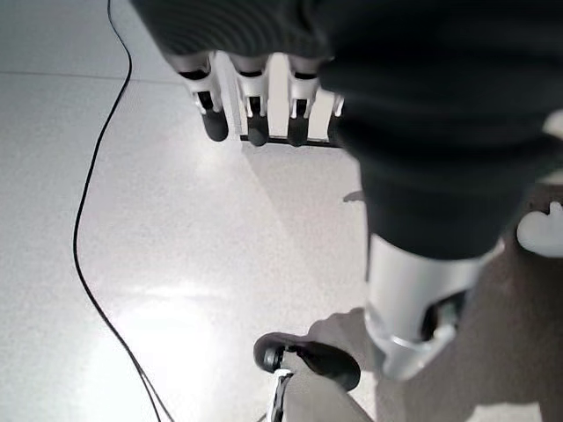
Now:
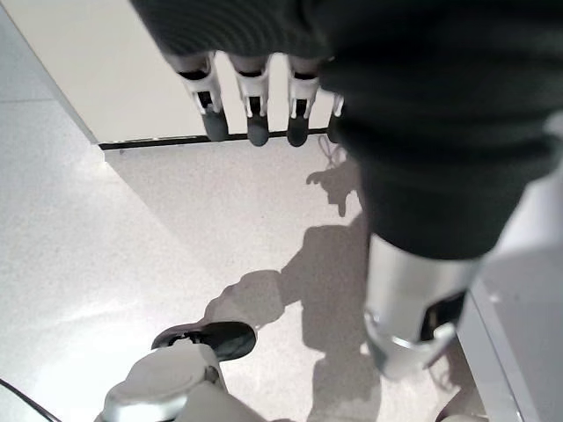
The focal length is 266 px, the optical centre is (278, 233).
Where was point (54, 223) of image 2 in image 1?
[191, 201]
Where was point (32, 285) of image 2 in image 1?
[162, 253]
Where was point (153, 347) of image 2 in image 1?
[257, 347]
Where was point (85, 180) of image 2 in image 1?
[223, 166]
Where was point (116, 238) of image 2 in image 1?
[239, 227]
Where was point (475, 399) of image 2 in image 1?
out of view
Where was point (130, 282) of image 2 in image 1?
[244, 273]
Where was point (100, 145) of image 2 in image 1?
[241, 136]
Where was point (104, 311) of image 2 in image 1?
[216, 295]
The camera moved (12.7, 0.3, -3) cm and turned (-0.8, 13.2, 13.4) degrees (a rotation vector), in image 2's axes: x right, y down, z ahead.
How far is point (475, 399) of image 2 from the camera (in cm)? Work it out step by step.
Match in image 1: out of view, so can't triangulate
Depth: about 57.5 cm
